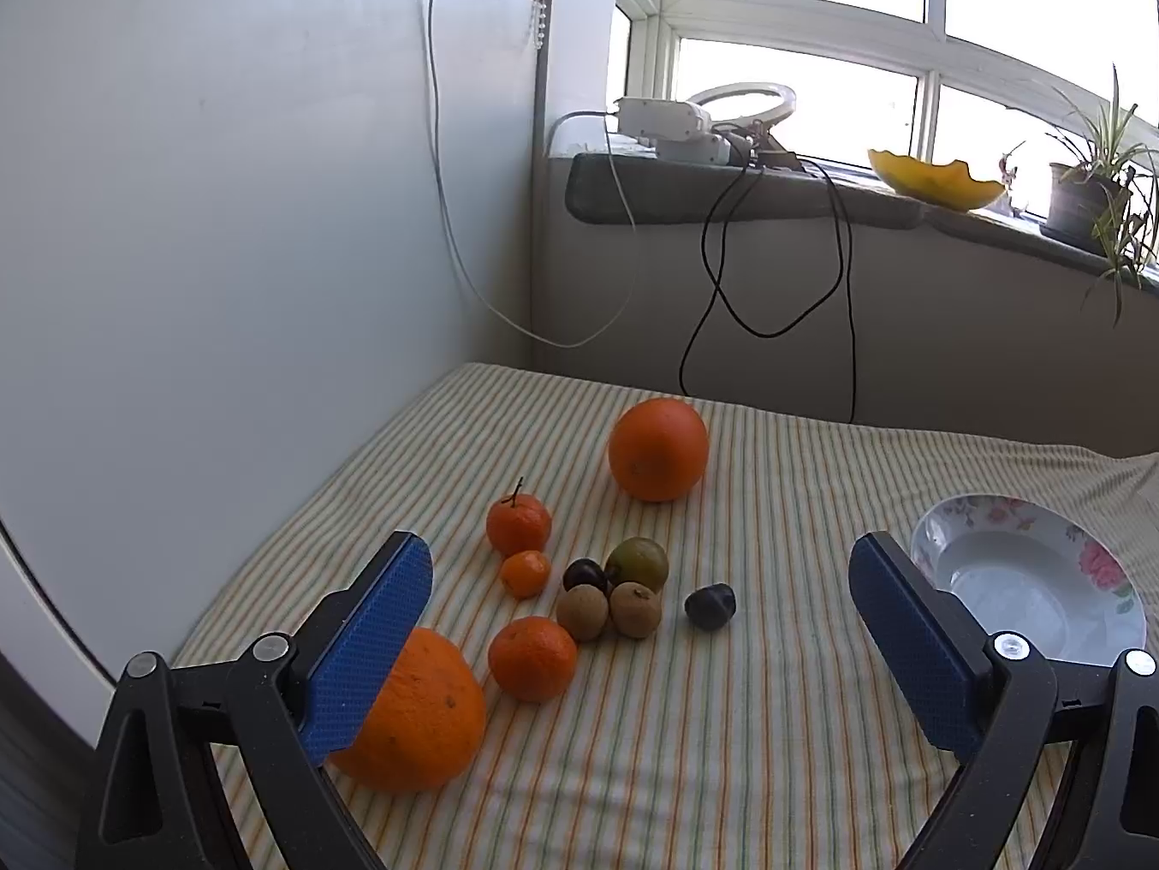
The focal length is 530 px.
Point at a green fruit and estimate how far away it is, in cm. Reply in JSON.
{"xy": [638, 561], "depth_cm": 26.2}
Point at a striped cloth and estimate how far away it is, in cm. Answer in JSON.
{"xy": [752, 774], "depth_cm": 17.4}
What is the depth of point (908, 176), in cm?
54.0
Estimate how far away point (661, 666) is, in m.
0.227
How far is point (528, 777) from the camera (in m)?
0.167
